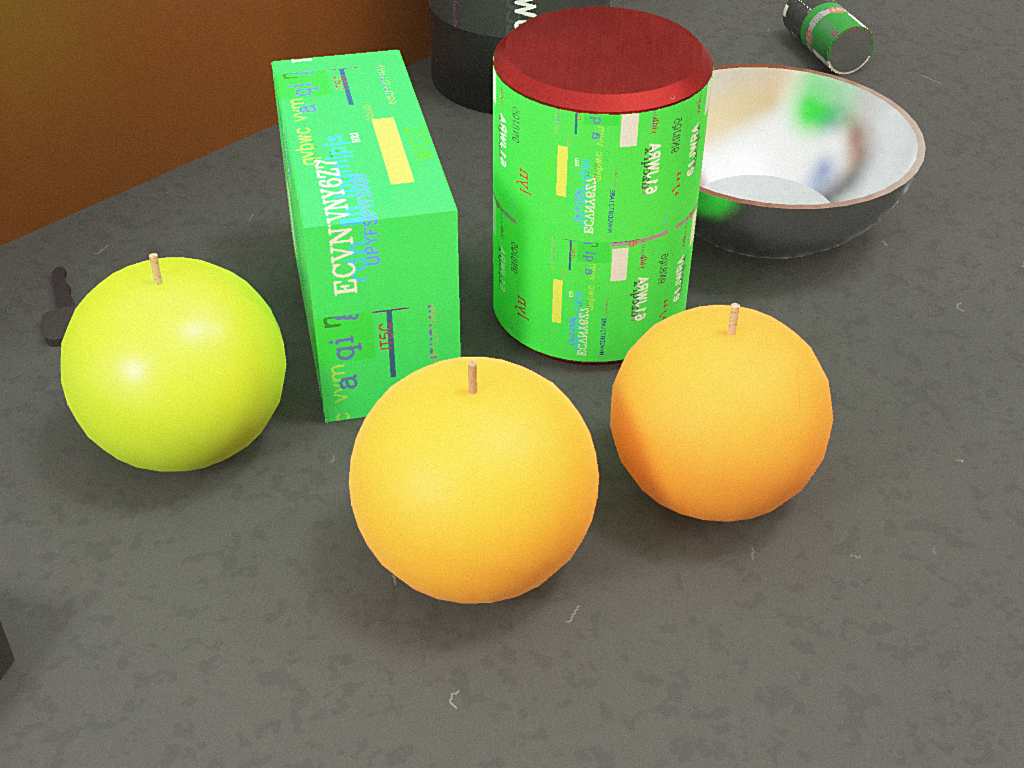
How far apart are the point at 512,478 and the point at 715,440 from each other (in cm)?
6.6

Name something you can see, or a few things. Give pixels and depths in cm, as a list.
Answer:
- box (367,225): 40.9 cm
- battery (829,33): 65.2 cm

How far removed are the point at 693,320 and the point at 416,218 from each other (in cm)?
9.2

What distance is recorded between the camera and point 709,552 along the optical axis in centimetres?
41.1

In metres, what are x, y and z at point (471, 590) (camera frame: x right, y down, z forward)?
(-0.011, 0.058, 0.366)

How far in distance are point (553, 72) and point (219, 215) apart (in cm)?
19.6

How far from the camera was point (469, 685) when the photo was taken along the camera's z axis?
37.1cm

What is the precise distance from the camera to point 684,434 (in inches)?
15.09

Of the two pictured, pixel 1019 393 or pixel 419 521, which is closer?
pixel 419 521

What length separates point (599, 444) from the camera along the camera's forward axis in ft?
1.474

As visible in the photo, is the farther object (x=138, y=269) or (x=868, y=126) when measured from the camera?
(x=868, y=126)

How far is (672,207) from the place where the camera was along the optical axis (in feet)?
1.458

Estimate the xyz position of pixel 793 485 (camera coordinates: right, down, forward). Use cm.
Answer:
(8.5, 3.1, 39.4)

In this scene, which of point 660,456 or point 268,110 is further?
point 268,110

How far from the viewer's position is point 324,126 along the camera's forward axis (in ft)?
1.481

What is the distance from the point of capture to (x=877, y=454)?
0.446 meters

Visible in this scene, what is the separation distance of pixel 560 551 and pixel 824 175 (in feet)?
0.893

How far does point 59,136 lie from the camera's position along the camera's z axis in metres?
0.536
